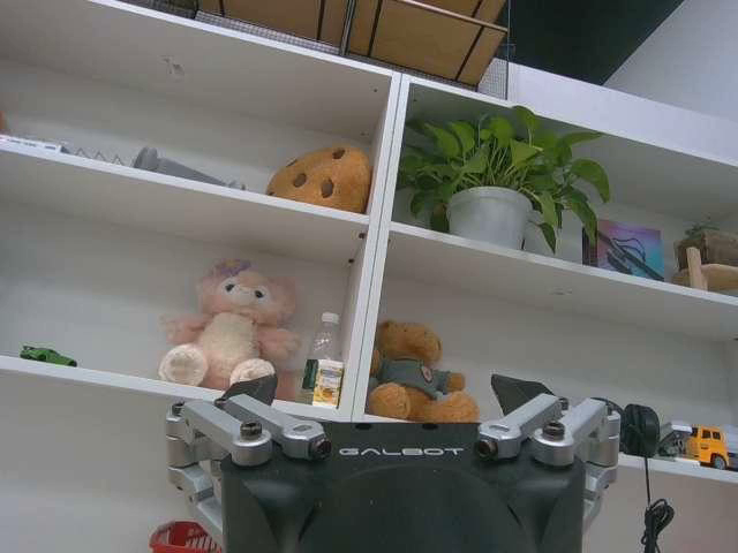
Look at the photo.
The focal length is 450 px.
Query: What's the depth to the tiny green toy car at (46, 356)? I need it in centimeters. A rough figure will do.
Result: 70 centimeters
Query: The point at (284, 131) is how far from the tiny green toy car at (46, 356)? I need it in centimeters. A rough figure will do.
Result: 70 centimeters
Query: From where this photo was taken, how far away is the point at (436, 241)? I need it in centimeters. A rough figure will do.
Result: 83 centimeters
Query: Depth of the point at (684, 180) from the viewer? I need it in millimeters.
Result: 1092 millimeters
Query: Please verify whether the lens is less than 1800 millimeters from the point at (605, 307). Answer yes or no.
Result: yes
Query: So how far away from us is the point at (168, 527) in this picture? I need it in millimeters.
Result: 780 millimeters
